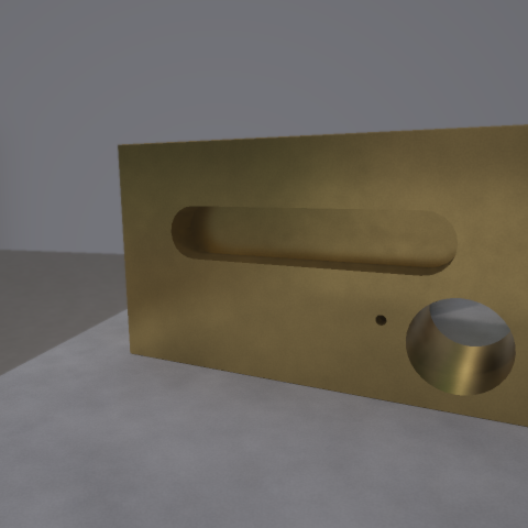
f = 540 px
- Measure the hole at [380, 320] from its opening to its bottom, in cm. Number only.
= 0.8
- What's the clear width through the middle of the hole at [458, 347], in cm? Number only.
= 4.4
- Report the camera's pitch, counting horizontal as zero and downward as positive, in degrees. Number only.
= 11
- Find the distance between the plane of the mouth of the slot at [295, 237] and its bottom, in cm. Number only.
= 2.0
